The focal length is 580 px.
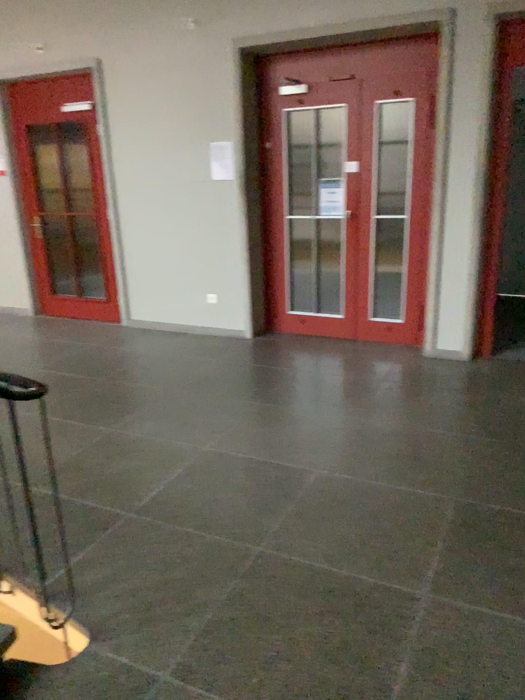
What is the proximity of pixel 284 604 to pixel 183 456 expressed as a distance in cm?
126

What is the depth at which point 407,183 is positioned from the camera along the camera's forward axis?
4.57m

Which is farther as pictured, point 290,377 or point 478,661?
point 290,377

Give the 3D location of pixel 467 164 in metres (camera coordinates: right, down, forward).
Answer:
(1.49, -1.29, 4.18)

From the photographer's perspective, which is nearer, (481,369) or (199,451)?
(199,451)

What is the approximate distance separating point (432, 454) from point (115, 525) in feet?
5.47

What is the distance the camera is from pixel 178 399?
3959mm

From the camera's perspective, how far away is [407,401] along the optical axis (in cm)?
379

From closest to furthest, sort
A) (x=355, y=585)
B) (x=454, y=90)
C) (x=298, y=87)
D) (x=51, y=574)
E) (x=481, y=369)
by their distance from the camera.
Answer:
(x=355, y=585), (x=51, y=574), (x=454, y=90), (x=481, y=369), (x=298, y=87)

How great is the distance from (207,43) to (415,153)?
189 centimetres

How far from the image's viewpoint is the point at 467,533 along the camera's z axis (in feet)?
7.97

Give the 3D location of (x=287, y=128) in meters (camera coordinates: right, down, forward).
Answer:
(0.22, -1.82, 4.91)

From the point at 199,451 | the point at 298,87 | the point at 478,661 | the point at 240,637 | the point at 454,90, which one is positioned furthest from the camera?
the point at 298,87

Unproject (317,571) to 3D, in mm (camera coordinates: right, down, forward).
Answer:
(217, 889, 2240)

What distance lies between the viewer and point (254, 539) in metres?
2.46

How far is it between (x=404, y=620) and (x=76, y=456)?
1986mm

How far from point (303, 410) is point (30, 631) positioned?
2.18 metres

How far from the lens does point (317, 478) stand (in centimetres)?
292

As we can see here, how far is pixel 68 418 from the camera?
12.2 ft

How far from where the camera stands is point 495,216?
425 centimetres

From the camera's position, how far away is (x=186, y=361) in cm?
471

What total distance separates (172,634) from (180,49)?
174 inches

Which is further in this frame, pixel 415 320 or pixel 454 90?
pixel 415 320
